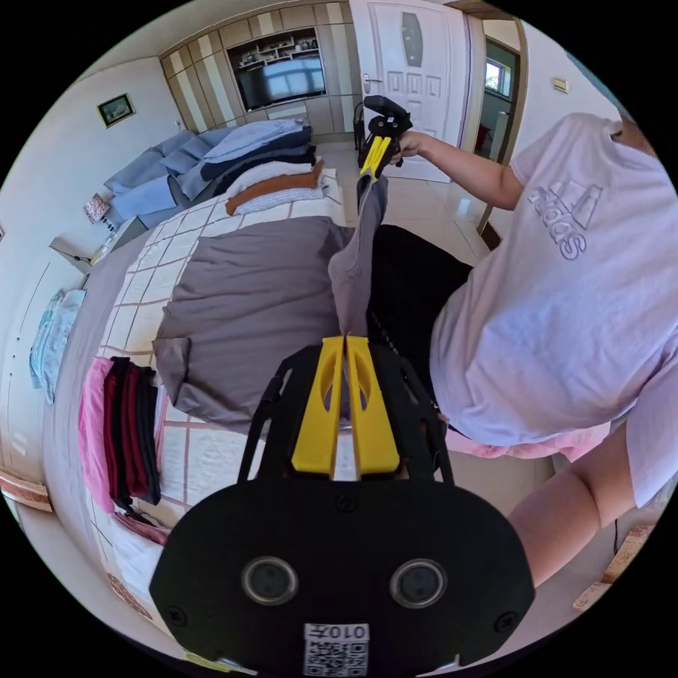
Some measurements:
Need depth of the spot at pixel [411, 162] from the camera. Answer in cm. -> Its depth is about 165.9 cm.
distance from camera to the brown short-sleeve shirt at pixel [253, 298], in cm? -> The camera is 49.5 cm from the brown short-sleeve shirt at pixel [253, 298].
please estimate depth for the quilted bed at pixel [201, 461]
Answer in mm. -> The camera is 338 mm from the quilted bed at pixel [201, 461].
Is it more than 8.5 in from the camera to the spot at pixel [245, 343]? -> Yep
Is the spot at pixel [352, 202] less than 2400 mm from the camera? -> Yep
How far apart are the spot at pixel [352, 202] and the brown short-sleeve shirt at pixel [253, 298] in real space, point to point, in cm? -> 163.5 cm
